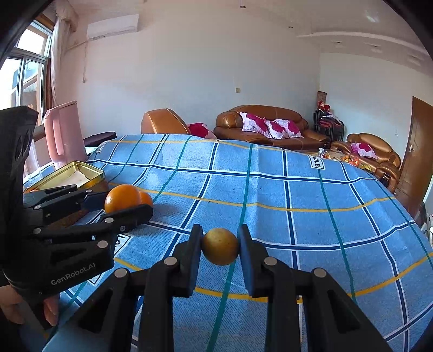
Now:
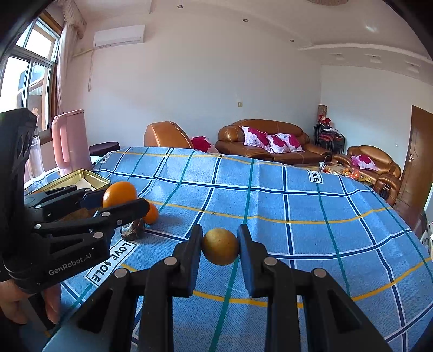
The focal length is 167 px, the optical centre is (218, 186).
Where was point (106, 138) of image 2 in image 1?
[103, 128]
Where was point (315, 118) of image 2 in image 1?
[314, 104]
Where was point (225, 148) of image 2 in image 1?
[223, 134]
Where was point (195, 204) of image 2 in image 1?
[191, 192]
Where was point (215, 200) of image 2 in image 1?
[212, 187]
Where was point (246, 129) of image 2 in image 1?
[244, 114]
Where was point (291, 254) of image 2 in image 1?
[293, 244]
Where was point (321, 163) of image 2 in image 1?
[321, 149]
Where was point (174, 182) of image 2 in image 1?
[170, 169]
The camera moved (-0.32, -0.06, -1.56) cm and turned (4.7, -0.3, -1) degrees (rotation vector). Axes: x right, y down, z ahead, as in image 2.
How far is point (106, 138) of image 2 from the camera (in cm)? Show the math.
Same point in image 1: (103, 128)
Lens distortion: too large to triangulate
Depth by eye ≈ 202.0 cm
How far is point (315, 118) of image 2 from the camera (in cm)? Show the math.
Same point in image 1: (314, 104)
Lens distortion: too large to triangulate
Depth by eye ≈ 355.5 cm
